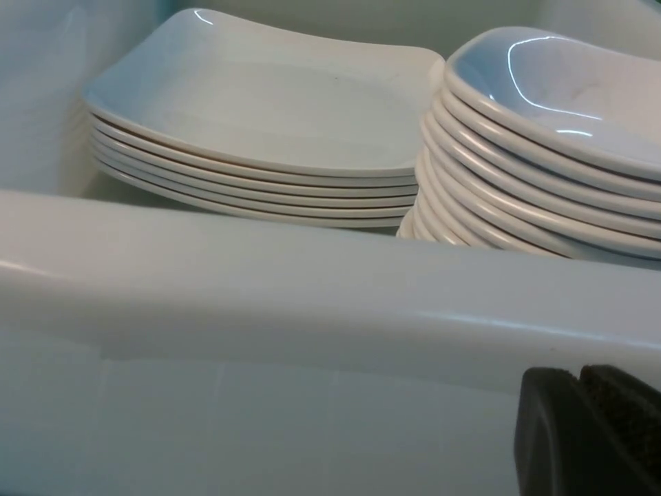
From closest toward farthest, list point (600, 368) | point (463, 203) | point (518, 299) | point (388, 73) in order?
point (600, 368), point (518, 299), point (463, 203), point (388, 73)

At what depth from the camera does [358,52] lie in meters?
0.548

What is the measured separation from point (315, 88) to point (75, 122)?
185mm

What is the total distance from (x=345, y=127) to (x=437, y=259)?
31.4cm

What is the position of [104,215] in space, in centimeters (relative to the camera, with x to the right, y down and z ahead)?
(-5.0, -0.7, 13.9)

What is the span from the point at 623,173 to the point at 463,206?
0.052 metres

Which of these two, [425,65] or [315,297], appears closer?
[315,297]

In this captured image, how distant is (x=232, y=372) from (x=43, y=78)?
272 millimetres

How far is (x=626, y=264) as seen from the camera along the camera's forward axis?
0.192 m

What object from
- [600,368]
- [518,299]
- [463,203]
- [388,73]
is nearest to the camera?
[600,368]

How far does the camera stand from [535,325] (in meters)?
0.127

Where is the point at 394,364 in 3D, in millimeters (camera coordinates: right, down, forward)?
(14, 25, 134)

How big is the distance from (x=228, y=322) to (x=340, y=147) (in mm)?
298

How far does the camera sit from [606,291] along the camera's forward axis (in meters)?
0.137

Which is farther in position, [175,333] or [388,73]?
[388,73]

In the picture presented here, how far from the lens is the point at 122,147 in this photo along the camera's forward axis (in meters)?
0.366

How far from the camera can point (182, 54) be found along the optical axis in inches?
19.03

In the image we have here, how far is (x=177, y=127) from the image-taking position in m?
0.397

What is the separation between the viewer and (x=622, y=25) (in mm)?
427

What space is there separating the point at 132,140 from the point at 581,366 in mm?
300

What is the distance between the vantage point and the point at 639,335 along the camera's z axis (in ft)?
0.418

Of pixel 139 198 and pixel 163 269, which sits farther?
pixel 139 198

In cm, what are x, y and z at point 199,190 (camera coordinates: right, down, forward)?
(-7.8, -3.4, 37.3)
